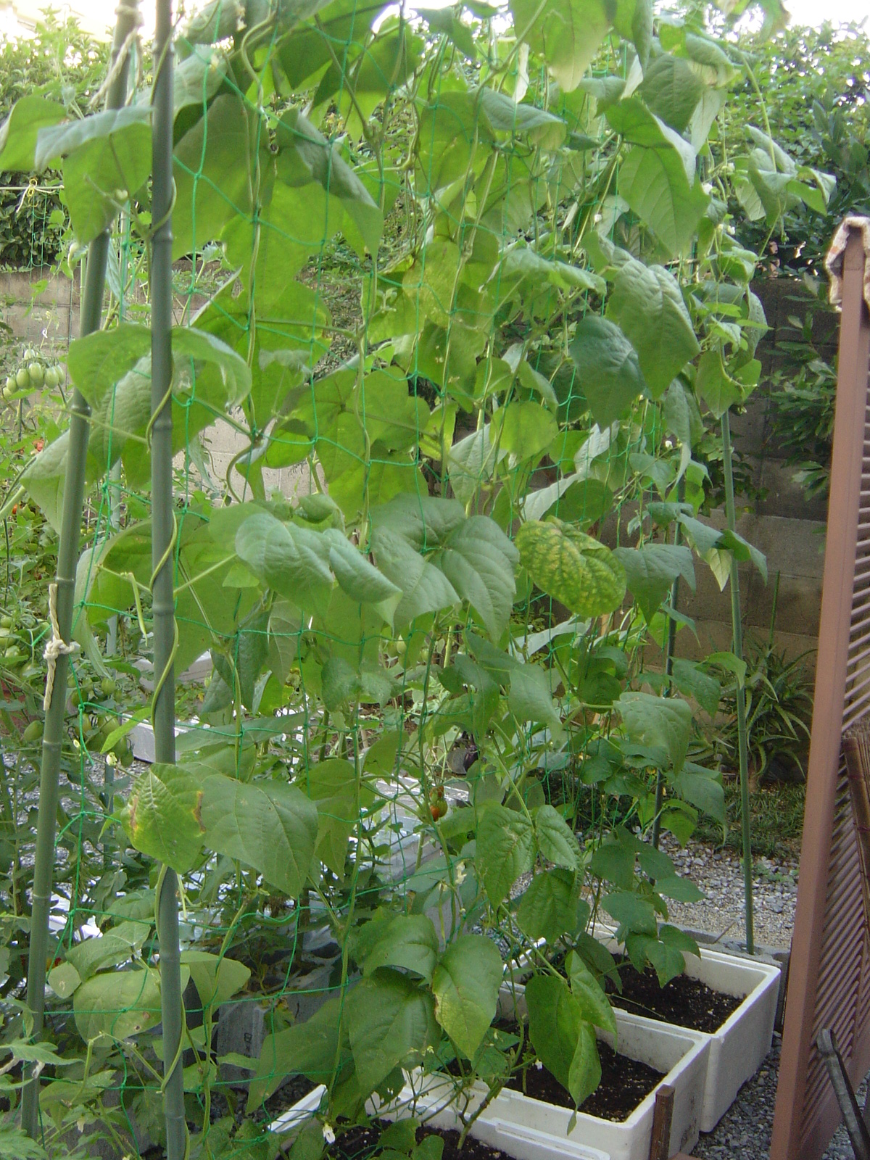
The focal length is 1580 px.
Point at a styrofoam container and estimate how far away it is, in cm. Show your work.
Location: (739, 1026)
Opposite edges: (713, 1128), (723, 951)
Apparent size = √((723 - 713)² + (1128 - 951)²) = 177 px
Physical size ≈ 30.0 cm
Depth = focal length · physical size / apparent size = 1580 · 30.0 / 177 = 267.8 cm
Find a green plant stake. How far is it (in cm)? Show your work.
Location: (740, 684)
Opposite edges: (726, 411), (750, 954)
Apparent size = √((750 - 726)² + (954 - 411)²) = 544 px
Physical size ≈ 97.9 cm
Depth = focal length · physical size / apparent size = 1580 · 97.9 / 544 = 284.3 cm
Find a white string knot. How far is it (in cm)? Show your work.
Location: (55, 647)
Opposite edges: (46, 711), (56, 585)
Apparent size = √((56 - 46)² + (711 - 585)²) = 126 px
Physical size ≈ 14.5 cm
Depth = focal length · physical size / apparent size = 1580 · 14.5 / 126 = 181.8 cm
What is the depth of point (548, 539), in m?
2.000
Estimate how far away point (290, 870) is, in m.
1.742
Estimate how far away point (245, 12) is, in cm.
172.8
